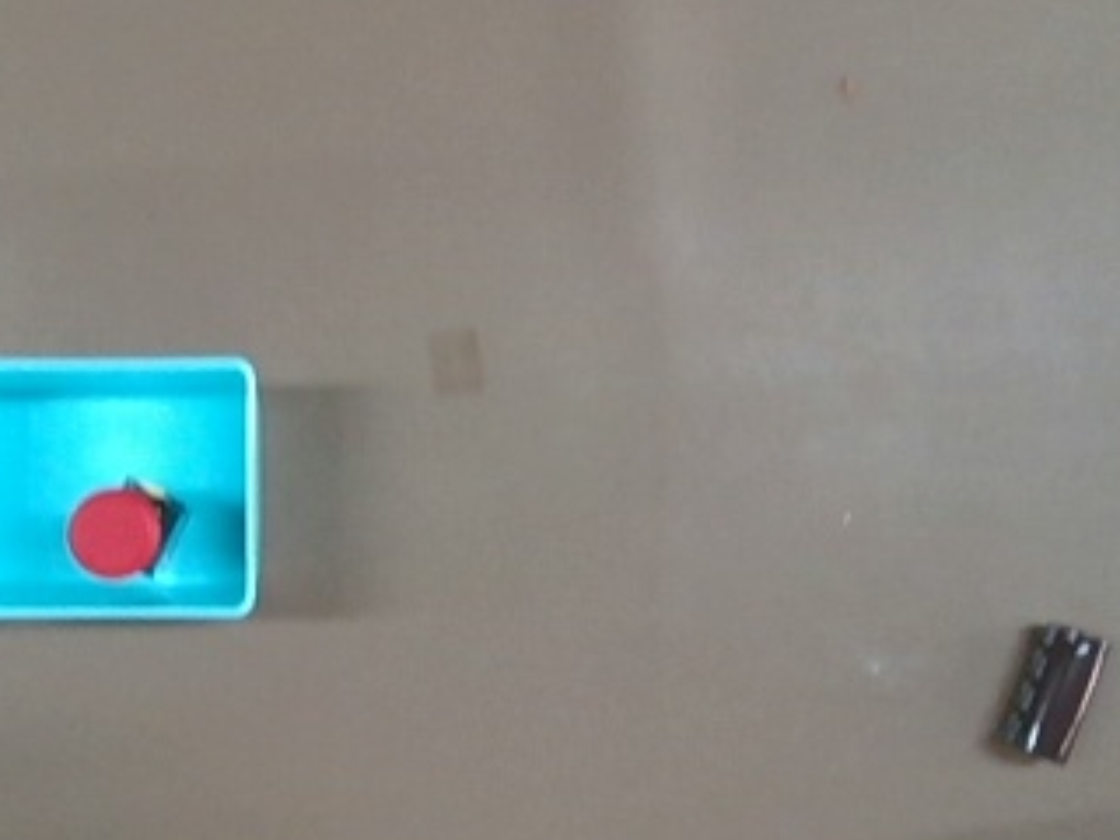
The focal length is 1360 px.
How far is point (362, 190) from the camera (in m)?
0.65
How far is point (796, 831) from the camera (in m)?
0.64
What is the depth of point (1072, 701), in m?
0.62
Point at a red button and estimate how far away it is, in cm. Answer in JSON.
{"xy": [117, 533], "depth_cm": 55.7}
